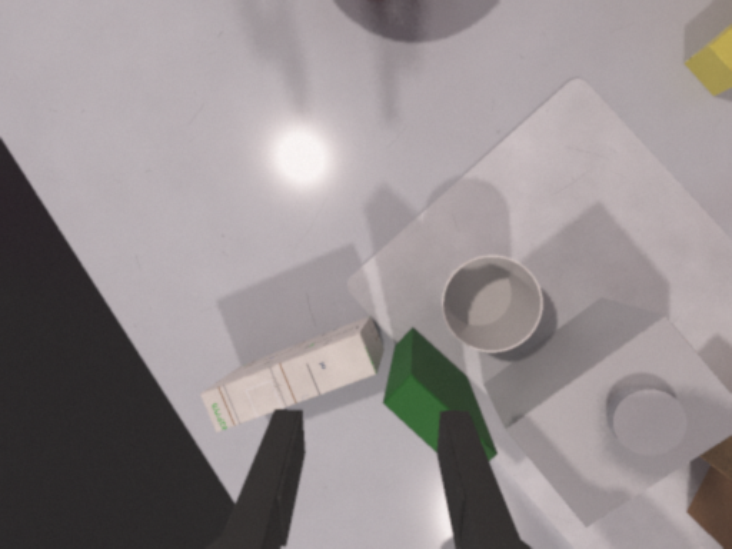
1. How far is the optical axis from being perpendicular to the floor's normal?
82 deg
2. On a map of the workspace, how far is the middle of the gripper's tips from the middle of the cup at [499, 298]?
6.6 cm
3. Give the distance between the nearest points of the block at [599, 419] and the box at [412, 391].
1.3 cm
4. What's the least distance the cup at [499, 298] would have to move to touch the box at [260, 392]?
5.1 cm
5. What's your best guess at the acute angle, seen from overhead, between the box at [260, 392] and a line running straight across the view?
22 deg
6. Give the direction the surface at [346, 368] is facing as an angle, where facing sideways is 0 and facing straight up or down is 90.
90 deg
